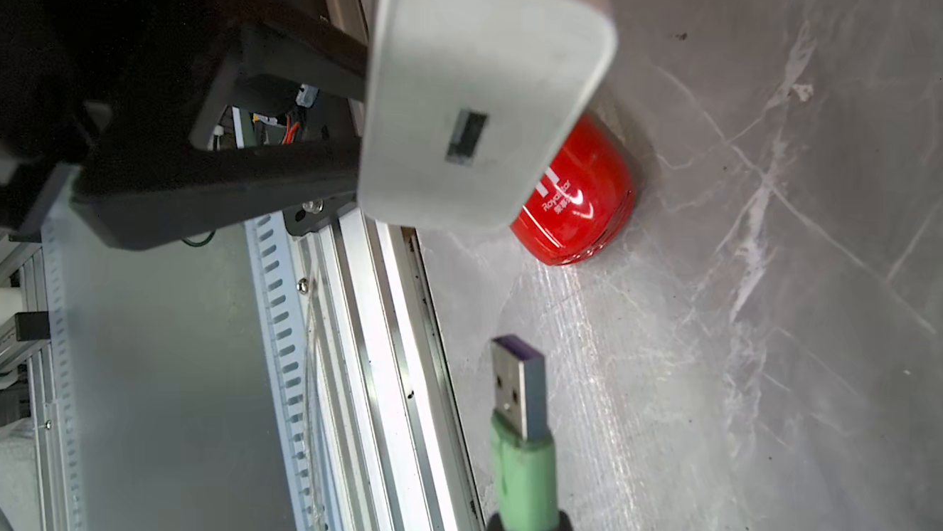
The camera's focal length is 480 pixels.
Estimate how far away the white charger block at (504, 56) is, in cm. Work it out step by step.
Real size ≈ 3.2 cm
Edges: (371, 44), (607, 67)
Size in pixels = √((607 − 371)² + (67 − 44)²) = 237 px
Distance = focal length × real size / size in pixels = 480 × 3.2 / 237 = 6.5 cm
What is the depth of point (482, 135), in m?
0.079
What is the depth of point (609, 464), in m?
0.216
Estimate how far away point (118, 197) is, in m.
0.085
